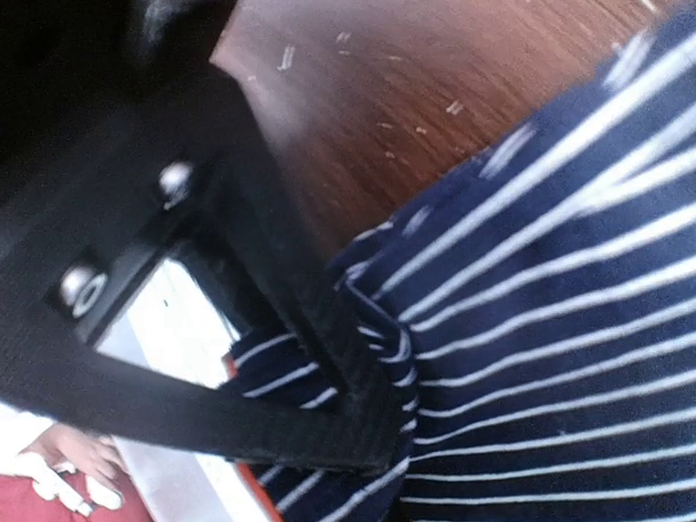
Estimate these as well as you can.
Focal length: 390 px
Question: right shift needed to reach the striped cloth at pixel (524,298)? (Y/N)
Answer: Y

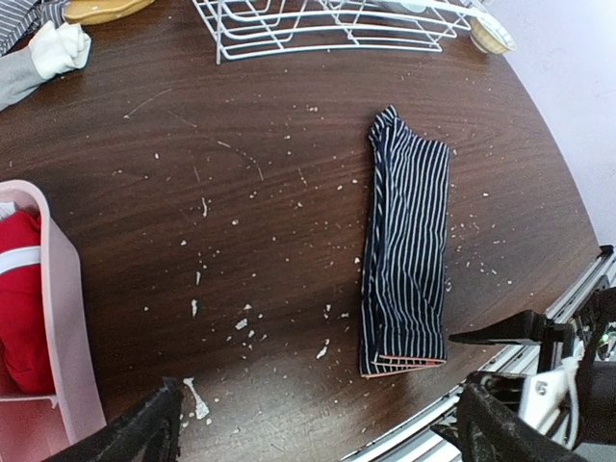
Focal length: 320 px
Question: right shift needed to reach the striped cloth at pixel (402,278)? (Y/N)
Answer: Y

